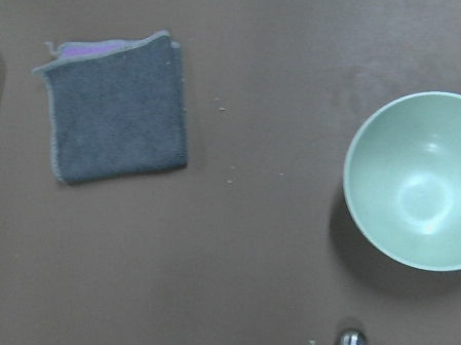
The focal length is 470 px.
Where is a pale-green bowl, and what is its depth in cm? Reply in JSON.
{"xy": [438, 175], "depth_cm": 39.5}
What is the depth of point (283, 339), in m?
0.400
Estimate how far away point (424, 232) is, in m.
0.390
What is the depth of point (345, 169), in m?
0.354
